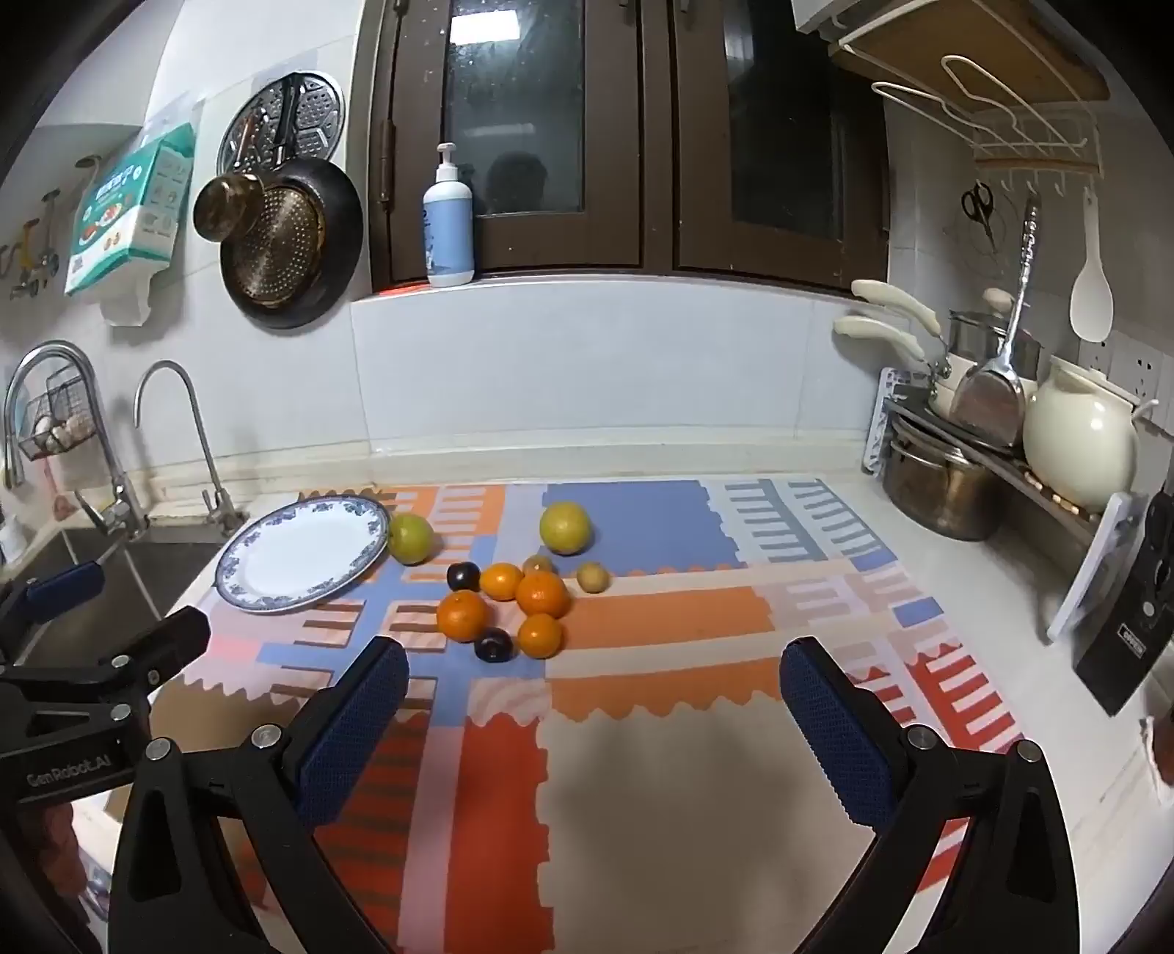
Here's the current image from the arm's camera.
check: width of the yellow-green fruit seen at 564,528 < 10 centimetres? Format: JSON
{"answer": true}

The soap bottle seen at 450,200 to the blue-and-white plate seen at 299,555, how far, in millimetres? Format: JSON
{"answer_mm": 432}

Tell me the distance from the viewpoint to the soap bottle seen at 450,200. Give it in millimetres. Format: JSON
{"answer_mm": 417}

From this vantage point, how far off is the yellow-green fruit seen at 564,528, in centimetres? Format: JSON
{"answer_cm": 41.0}

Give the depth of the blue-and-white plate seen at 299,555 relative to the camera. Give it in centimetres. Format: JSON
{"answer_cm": 41.4}

